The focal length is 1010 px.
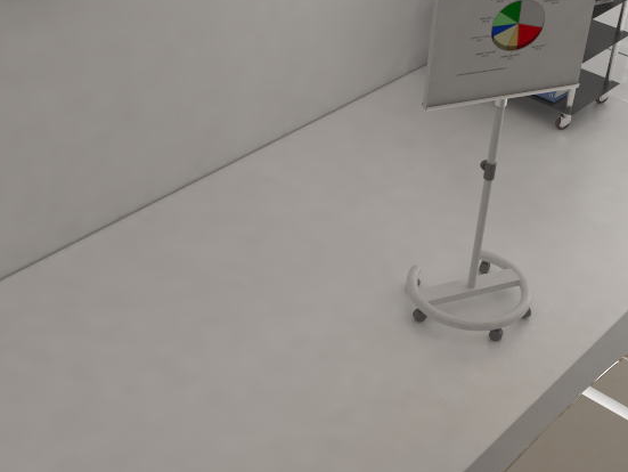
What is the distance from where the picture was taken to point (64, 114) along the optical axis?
4.31 metres

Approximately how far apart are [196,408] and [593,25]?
11.1 ft

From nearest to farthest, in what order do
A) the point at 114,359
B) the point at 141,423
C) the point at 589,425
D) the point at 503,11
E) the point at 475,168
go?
the point at 589,425
the point at 503,11
the point at 141,423
the point at 114,359
the point at 475,168

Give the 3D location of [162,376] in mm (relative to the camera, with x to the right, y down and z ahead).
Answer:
(-589, 549, 3990)

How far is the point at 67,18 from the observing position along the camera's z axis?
13.5 ft

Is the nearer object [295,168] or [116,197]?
[116,197]

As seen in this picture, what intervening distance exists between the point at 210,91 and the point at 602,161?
2154 mm

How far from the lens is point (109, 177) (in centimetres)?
467

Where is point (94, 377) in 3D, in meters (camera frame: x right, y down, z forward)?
(-0.85, 0.55, 3.98)

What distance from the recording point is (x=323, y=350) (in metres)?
4.14

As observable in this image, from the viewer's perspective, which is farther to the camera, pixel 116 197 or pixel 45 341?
pixel 116 197

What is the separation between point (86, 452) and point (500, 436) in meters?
1.52

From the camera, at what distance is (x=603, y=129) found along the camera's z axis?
225 inches

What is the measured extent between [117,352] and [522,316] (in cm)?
167

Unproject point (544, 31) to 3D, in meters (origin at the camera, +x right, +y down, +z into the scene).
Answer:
(0.85, -0.75, 3.68)

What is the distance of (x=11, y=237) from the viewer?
4390 millimetres

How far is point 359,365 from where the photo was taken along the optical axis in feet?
13.4

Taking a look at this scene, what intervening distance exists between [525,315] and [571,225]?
81 cm

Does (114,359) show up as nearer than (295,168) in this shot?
Yes

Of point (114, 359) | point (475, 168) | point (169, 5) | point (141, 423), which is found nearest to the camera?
point (141, 423)

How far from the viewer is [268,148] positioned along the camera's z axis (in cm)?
540

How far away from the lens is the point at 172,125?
4.83m

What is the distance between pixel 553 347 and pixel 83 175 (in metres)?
2.18
